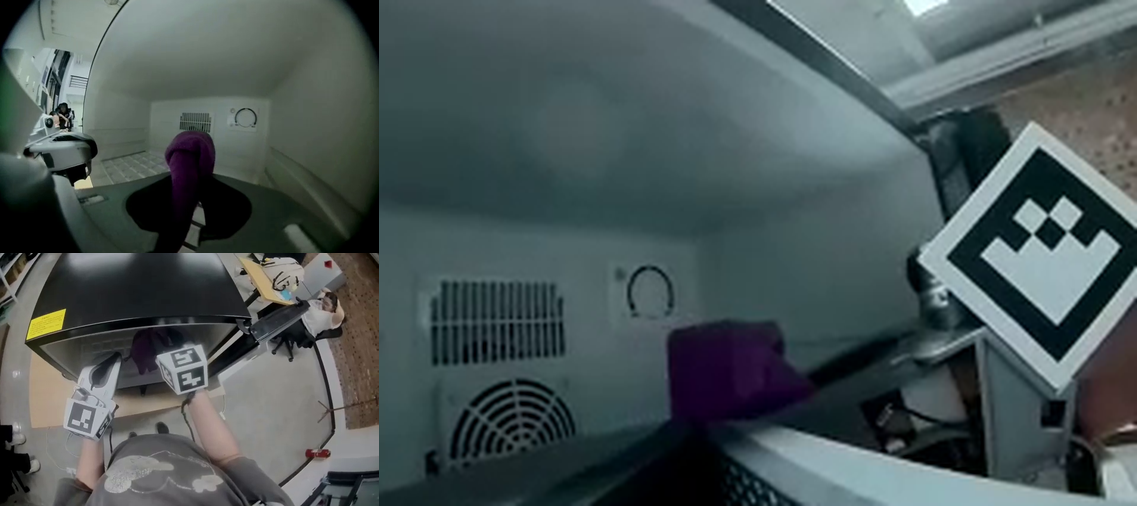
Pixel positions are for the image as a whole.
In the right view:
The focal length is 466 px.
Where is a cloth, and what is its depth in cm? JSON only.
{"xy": [725, 367], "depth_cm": 20.6}
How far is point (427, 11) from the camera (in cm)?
10.5
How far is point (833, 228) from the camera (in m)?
0.321
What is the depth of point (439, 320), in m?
0.239
